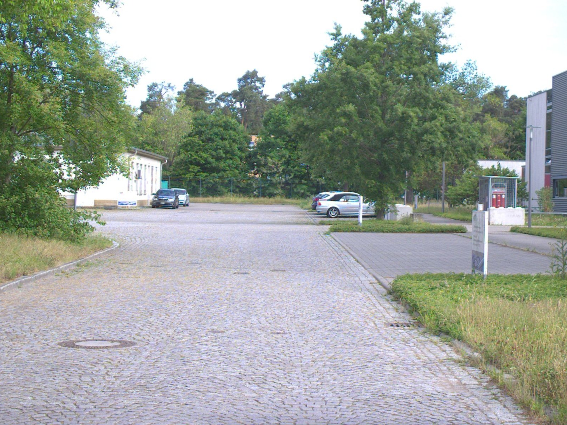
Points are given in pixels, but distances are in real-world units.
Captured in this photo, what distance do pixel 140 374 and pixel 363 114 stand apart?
44.1 m

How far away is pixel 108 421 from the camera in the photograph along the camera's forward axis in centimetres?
813

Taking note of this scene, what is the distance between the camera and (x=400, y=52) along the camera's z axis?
5796 centimetres

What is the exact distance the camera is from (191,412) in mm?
8485

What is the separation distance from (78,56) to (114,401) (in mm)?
19232

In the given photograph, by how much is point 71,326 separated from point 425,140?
41.2m

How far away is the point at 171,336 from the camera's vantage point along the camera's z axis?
43.7 feet

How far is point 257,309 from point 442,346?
174 inches

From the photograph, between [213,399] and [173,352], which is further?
[173,352]

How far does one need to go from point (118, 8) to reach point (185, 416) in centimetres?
2207

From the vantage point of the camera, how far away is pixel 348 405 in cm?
896

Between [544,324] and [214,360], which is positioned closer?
[214,360]

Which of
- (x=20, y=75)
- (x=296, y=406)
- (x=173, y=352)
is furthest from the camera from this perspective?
(x=20, y=75)

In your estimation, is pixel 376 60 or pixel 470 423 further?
pixel 376 60

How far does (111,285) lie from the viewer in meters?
20.3

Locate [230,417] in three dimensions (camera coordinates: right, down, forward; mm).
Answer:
(-358, 1386, 8291)

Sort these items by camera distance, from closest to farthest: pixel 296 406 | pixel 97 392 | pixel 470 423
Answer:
1. pixel 470 423
2. pixel 296 406
3. pixel 97 392

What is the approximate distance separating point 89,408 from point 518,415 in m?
3.09

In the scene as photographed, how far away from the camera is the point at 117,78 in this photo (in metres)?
27.4

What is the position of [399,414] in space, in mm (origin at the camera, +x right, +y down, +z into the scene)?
(817, 1410, 8520)

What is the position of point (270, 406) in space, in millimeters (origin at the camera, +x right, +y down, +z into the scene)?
(-91, 1395, 8804)

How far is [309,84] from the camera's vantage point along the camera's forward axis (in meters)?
57.1

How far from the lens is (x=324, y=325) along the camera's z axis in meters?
15.0
